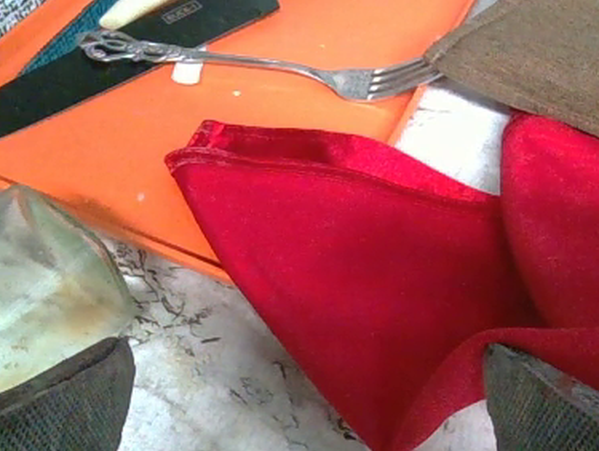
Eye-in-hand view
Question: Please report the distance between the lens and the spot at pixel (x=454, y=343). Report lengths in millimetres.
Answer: I'd estimate 222 millimetres.

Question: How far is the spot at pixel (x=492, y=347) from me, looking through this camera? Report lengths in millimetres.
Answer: It's 141 millimetres away.

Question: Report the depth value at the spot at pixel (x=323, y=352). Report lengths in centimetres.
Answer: Roughly 22.2 centimetres from the viewpoint.

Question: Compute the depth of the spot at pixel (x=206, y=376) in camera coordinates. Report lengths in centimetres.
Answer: Around 23.5 centimetres.

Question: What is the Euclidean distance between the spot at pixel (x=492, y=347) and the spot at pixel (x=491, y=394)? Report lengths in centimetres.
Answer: It comes to 1.1 centimetres.

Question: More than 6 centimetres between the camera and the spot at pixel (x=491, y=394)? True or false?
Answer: true

